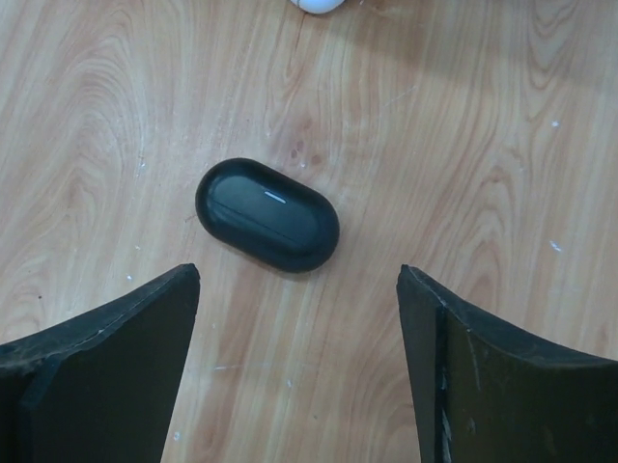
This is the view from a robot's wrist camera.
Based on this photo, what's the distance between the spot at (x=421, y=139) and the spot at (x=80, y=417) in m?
0.186 meters
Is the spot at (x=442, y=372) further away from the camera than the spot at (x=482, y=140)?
no
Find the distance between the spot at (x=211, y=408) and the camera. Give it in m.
0.193 meters
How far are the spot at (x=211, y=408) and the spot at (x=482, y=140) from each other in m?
0.188 meters
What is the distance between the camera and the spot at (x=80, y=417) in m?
0.077 meters
